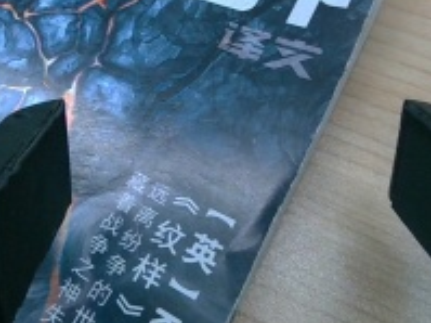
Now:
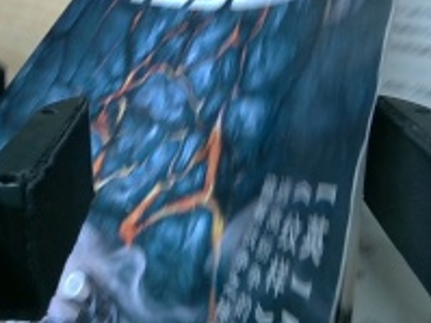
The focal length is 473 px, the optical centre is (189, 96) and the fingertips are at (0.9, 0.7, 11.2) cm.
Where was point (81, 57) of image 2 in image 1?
out of view
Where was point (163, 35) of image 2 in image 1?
out of view
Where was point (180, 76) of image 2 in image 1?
[29, 19]
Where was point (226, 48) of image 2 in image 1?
[90, 5]
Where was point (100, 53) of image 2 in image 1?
out of view
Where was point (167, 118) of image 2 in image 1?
[7, 63]
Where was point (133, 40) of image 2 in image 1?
out of view
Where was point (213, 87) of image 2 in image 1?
[70, 44]
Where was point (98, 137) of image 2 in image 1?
out of view
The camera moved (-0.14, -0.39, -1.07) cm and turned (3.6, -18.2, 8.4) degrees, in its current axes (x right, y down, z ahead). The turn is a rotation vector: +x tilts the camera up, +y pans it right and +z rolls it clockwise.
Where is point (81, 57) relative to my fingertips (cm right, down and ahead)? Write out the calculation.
In image 1: out of view, so can't triangulate
Depth ≈ 20.2 cm
Right of the camera = (x - centre x) × depth / focal length = (81 - 189) × 20.2 / 473 = -4.6 cm
Down from the camera = (y - centre y) × depth / focal length = (57 - 96) × 20.2 / 473 = -1.7 cm
From the fingertips = (right, down, depth) - fingertips = (-4.6, -1.7, 20.2) - (0.9, 0.7, 11.2) = (-5.5, -2.4, 9.0) cm
Between the fingers? no
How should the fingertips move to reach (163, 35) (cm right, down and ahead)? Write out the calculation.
In image 1: out of view, so can't triangulate
Depth ≈ 18.6 cm
Right of the camera = (x - centre x) × depth / focal length = (163 - 189) × 18.6 / 473 = -1.0 cm
Down from the camera = (y - centre y) × depth / focal length = (35 - 96) × 18.6 / 473 = -2.4 cm
From the fingertips = (right, down, depth) - fingertips = (-1.0, -2.4, 18.6) - (0.9, 0.7, 11.2) = (-1.9, -3.1, 7.4) cm
Between the fingers? no
